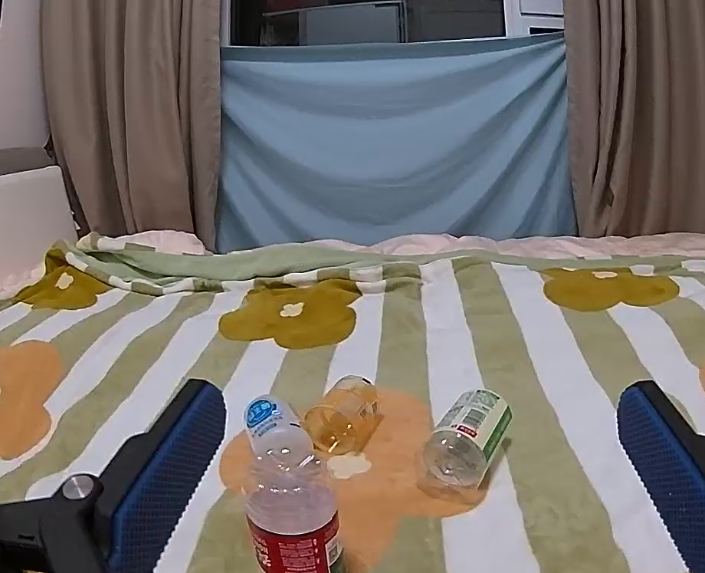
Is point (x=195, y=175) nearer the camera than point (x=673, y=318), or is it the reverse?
Point (x=673, y=318).
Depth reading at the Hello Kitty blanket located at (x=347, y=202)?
Not in this picture.
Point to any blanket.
(x=570, y=342)
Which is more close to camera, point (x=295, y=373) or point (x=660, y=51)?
Point (x=295, y=373).
